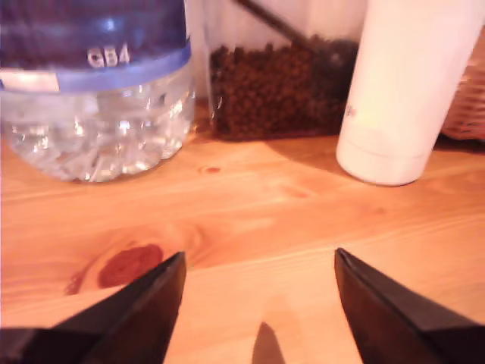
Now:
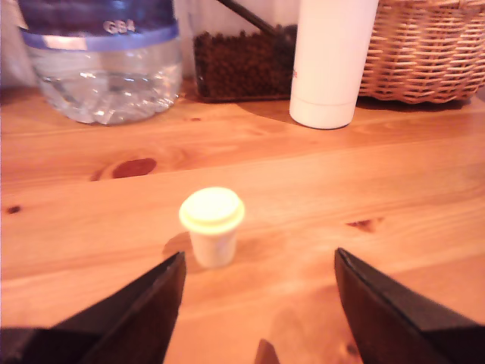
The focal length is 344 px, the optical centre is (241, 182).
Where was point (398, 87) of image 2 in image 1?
[480, 125]
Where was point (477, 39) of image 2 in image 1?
out of view
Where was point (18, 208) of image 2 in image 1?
out of view
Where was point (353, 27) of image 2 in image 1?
[450, 58]
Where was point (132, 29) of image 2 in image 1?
[127, 59]
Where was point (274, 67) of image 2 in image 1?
[315, 96]
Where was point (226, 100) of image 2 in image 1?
[251, 138]
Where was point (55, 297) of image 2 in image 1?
out of view
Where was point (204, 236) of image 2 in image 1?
out of view
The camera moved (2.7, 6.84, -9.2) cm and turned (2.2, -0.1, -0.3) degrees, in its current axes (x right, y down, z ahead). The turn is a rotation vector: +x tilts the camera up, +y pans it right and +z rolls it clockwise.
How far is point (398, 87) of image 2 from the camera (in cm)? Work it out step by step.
In image 1: (480, 125)
Lens distortion: small
With the camera's turn undone = (480, 125) rotated by (-2.2, 0.1, 0.3) degrees = (480, 140)
Disparity in x = 480 − 398 = 82 px
Pixels from centre = 480 − 241 = 239 px
Depth = (focal length × move right − pixels from centre × move ahead) ÷ disparity = (344 × 2.7 − 239 × (-9.2)) ÷ 82 = (928.8 − (-2198.8)) ÷ 82 = 3127.6 ÷ 82 = 38.1 cm
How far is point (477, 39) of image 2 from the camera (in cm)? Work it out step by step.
In image 1: out of view, so can't triangulate
Depth ≈ 34.4 cm
